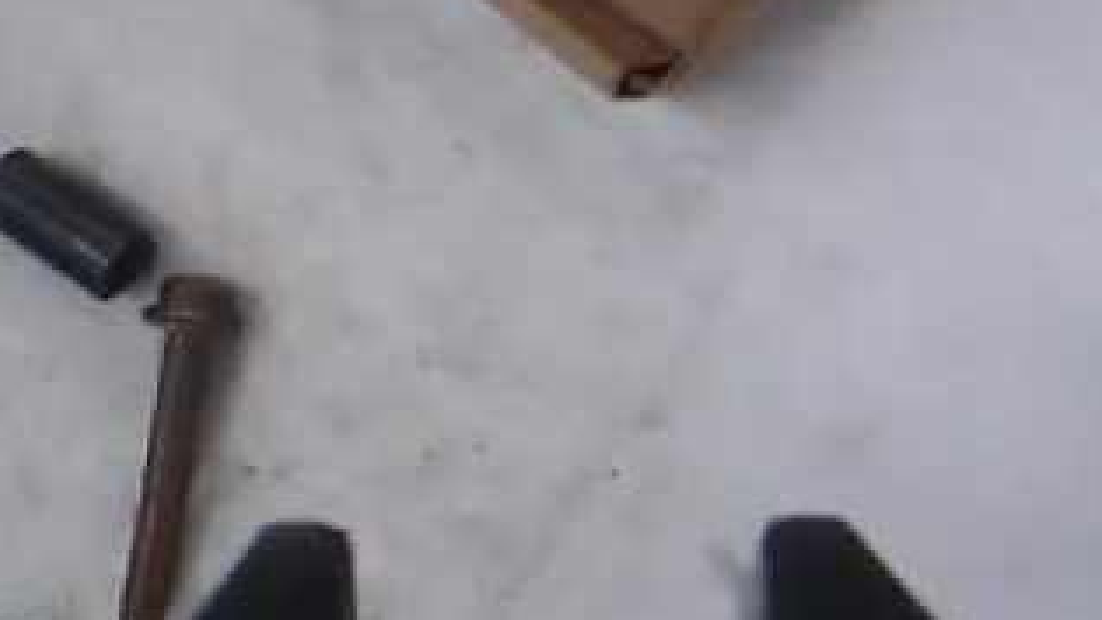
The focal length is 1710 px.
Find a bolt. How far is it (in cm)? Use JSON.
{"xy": [176, 446], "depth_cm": 34.9}
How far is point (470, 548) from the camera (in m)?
0.345
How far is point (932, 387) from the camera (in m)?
0.328
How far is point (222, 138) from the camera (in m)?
0.357
